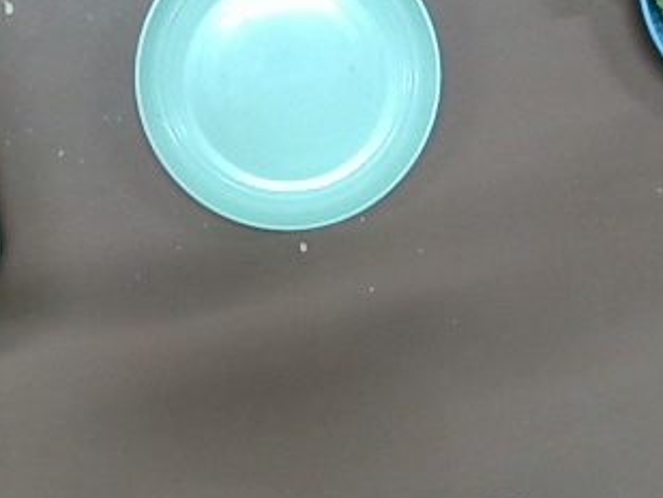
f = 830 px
How far is the surface at 548,99 from me, looking through this camera? In cm, please.
58 cm from the camera.
What is the depth value of the surface at 329,172? In cm, please.
57 cm.
Tell me the distance from the viewpoint to the surface at 123,363. In cm, please.
Its depth is about 60 cm.
Measure how far the surface at 567,408 and the surface at 123,363 are from each other. In cm, please.
Estimated: 33 cm.
Depth estimate for the surface at 567,408, please. In cm, please.
64 cm.
i need the depth for the surface at 277,453
In cm, please.
The depth is 62 cm.
